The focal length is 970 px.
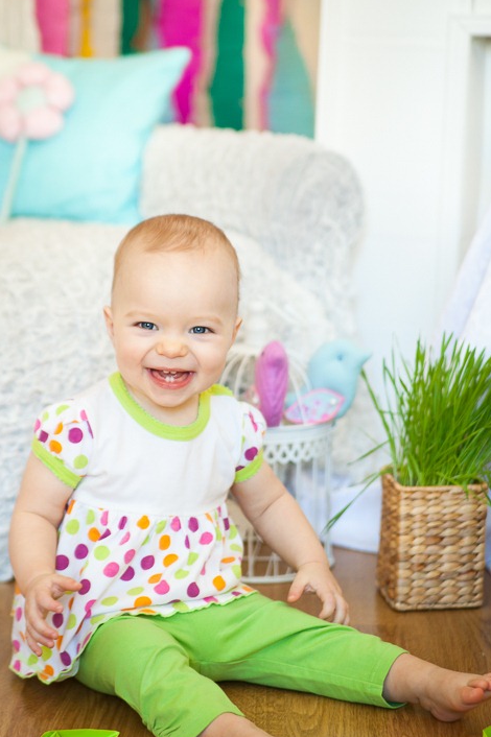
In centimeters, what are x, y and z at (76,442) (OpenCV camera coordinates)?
(-19, 8, 109)

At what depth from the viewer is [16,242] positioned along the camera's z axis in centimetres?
160

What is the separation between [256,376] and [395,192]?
78 cm

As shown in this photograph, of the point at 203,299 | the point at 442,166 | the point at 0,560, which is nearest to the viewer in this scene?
the point at 203,299

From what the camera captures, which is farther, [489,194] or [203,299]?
[489,194]

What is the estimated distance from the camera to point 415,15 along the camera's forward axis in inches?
81.8

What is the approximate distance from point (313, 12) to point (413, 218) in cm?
60

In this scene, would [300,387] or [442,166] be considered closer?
[300,387]

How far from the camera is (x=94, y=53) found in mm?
2442

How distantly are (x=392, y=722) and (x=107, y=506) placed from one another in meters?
0.39

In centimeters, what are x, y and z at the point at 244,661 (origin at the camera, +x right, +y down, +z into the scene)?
(0, 33, 109)

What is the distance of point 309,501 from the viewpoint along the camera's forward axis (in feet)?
5.45

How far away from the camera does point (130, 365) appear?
3.58 ft

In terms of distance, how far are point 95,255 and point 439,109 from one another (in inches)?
35.3

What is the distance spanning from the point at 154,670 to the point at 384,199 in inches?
54.3

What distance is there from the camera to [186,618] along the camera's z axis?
1.10m

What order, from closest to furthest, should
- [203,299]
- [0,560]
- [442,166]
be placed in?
1. [203,299]
2. [0,560]
3. [442,166]

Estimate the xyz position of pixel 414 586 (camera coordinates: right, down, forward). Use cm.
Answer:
(24, 31, 137)

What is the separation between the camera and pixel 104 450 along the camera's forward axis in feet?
3.62

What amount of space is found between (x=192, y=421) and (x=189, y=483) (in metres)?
0.08

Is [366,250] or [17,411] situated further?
[366,250]

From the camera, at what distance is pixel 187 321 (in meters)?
1.08

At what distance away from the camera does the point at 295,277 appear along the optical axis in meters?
1.83
